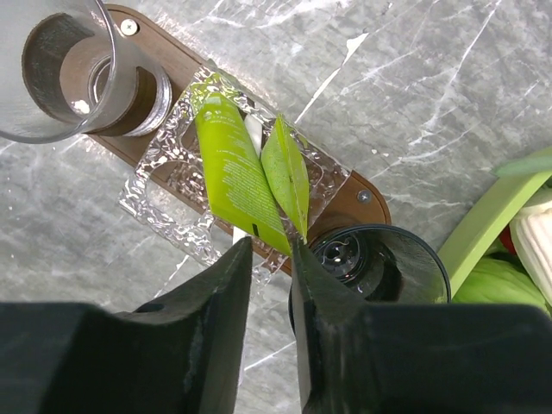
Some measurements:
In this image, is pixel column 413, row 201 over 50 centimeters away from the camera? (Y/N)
N.
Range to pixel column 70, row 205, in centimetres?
30.0 centimeters.
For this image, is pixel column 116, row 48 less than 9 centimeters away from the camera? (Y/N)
N.
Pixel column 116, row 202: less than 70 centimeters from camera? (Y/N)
Y.
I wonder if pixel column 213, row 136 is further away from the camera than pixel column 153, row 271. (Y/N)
N.
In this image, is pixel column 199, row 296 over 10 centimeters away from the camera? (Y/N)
N.
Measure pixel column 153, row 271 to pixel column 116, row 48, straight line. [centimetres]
20.8 centimeters.
